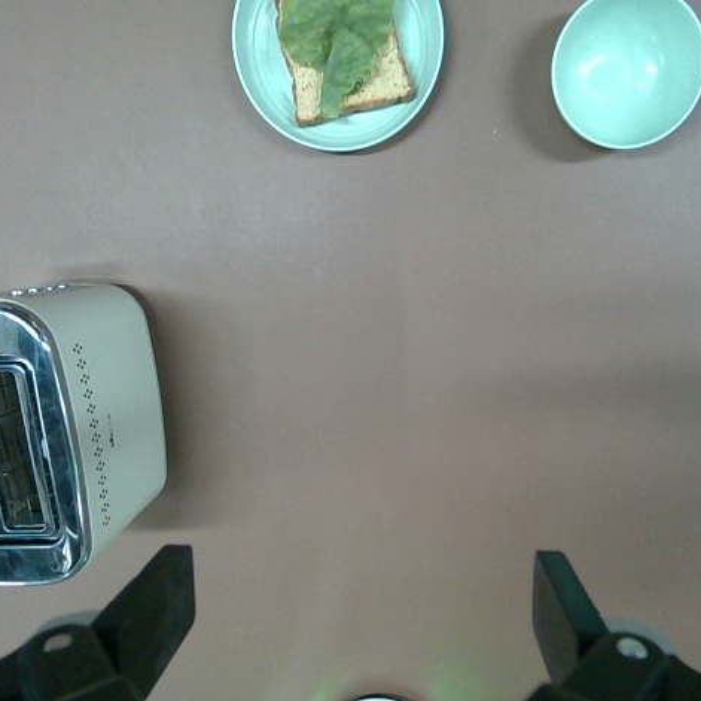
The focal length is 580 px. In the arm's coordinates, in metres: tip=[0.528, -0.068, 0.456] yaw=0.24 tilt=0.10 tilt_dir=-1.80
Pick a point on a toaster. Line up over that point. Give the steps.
Toaster: at (46, 365)
Spot straight below the gripper: (410, 345)
Gap right in the picture ≈ -0.284 m
Gap up in the picture ≈ 0.014 m (as if seen from straight overhead; perspective puts the point's pixel below the landing spot)
Picture right, in the arm's axes = (cos(yaw), sin(yaw)) = (cos(0.24), sin(0.24)) = (0.971, 0.238)
Picture up, in the arm's axes = (-sin(yaw), cos(yaw)) = (-0.238, 0.971)
Move = gap right × picture right + gap up × picture up = -0.284 × (0.971, 0.238) + 0.014 × (-0.238, 0.971) = (-0.279, -0.054) m
Goal = tip + move = (0.528, -0.068) + (-0.279, -0.054) = (0.249, -0.122) m
Distance to move = √((-0.279)² + (-0.054)²) = 0.284 m
Already lined up (within 0.02 m)? 0.284 ≥ 0.02, so no
